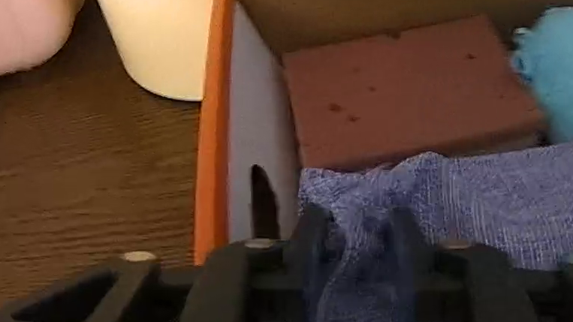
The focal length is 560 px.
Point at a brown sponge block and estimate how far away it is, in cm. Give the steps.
Pixel: (410, 89)
Endpoints: (294, 117), (517, 76)
Span in the image = sqrt((517 - 294)**2 + (117 - 76)**2) = 227 px
Actual span ~ 9.7 cm
Depth = focal length * actual span / span in the image = 560 * 9.7 / 227 = 23.9 cm
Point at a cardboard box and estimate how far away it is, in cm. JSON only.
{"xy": [244, 58], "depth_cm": 22.5}
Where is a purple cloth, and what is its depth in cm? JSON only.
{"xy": [485, 194], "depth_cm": 16.5}
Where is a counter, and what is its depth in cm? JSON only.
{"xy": [65, 180], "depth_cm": 25.2}
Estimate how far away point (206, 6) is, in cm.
24.8
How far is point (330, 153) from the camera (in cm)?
21.7
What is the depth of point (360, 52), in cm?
25.4
